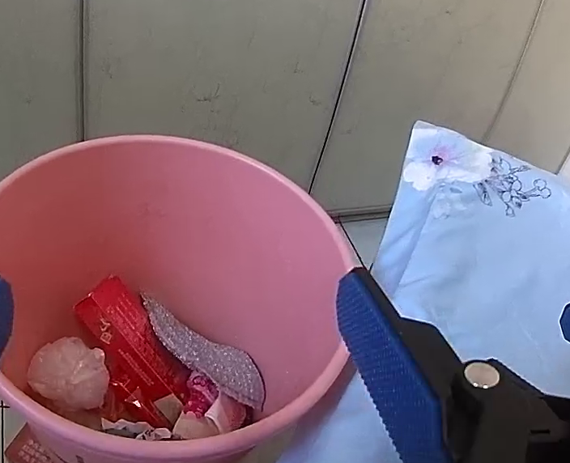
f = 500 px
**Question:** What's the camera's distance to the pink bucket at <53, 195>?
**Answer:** About 30.5 cm.

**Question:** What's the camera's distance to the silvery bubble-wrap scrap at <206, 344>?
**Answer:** About 38.7 cm.

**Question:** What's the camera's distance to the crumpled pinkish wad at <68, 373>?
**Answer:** About 32.3 cm.

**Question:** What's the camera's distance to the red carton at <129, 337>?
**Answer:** About 36.9 cm.

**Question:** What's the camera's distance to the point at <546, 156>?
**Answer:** About 114.0 cm.

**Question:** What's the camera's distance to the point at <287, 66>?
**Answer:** About 69.9 cm.

